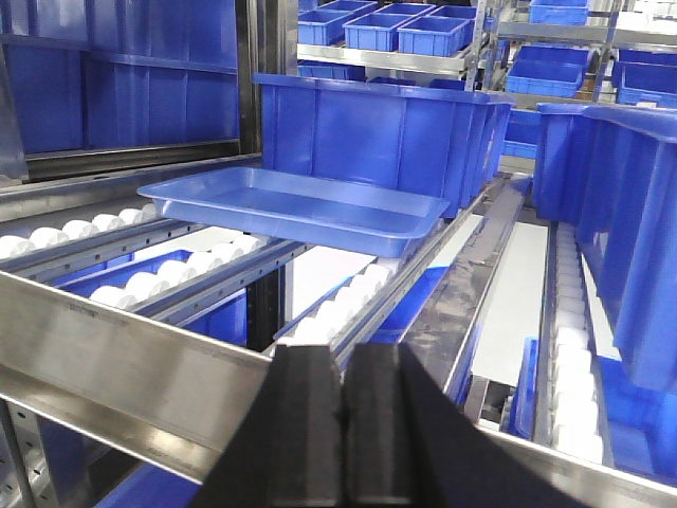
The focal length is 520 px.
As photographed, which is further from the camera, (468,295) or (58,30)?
(58,30)

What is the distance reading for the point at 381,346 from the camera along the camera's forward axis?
0.359 feet

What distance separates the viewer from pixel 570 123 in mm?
734

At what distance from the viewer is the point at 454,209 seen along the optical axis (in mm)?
712

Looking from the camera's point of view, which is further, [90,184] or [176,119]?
[176,119]

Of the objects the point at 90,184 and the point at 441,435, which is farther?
the point at 90,184

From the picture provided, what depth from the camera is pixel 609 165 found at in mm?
562

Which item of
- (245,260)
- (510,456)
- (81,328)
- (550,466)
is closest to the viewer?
(510,456)

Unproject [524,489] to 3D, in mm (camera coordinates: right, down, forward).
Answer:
(23, 32, 66)

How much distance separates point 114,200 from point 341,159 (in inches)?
12.21

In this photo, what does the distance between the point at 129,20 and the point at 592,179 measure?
28.96 inches

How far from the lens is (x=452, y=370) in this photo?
1.041 ft

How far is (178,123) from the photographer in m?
0.940

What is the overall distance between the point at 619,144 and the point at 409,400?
51.3 centimetres

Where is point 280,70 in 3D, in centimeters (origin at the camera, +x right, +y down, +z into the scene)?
(-10.1, -29.7, 93.9)

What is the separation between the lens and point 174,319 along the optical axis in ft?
1.398

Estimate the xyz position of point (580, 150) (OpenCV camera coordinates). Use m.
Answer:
(0.335, -0.118, 0.729)

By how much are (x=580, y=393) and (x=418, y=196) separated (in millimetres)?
410

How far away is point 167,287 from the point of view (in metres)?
0.441

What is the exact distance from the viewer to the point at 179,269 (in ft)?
1.490

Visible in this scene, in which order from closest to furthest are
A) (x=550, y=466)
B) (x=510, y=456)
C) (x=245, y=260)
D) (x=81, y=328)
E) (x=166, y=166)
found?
(x=510, y=456) < (x=550, y=466) < (x=81, y=328) < (x=245, y=260) < (x=166, y=166)

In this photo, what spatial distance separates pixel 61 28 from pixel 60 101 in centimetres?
11.6

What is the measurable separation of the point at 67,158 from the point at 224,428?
1.995ft
